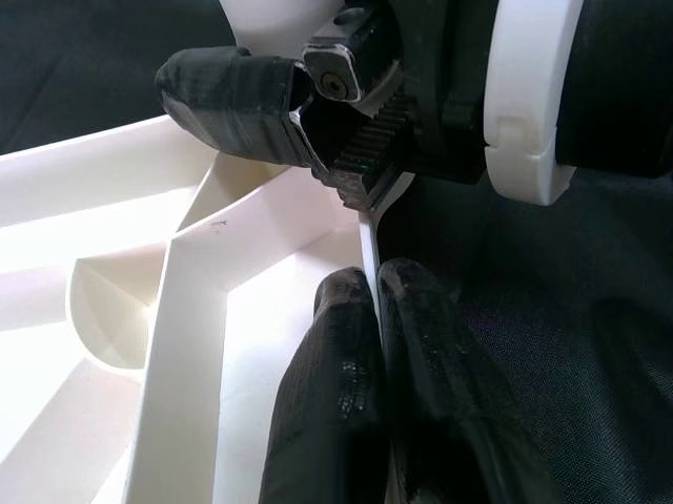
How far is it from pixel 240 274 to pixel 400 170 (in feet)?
0.259

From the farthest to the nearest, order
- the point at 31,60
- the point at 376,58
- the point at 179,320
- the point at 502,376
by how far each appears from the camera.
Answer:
the point at 31,60 → the point at 179,320 → the point at 376,58 → the point at 502,376

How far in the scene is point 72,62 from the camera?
31.4 cm

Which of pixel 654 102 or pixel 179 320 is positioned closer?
pixel 654 102

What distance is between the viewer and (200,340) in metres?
0.140

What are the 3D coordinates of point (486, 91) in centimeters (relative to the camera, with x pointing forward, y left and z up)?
(7.8, -2.6, 2.9)

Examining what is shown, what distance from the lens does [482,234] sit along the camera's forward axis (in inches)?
6.74

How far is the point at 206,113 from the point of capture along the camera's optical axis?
0.340 ft

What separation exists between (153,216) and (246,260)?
0.059 meters

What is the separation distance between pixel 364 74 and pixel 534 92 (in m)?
0.031

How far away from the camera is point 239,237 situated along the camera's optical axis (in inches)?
5.75

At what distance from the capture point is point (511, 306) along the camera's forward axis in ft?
0.509

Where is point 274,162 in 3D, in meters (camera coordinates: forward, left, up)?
(0.108, 0.017, 0.022)

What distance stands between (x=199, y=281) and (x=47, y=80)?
27.0 cm

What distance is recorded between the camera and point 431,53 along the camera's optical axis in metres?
0.082

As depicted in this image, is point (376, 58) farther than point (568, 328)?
No

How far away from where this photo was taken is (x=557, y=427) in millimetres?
136

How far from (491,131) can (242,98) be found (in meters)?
0.055

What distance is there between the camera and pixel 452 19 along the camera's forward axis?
3.04 inches

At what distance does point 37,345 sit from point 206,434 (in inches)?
3.92

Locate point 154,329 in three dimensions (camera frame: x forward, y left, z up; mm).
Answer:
(122, 54, -22)

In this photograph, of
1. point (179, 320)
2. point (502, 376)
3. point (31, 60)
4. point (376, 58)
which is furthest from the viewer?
point (31, 60)
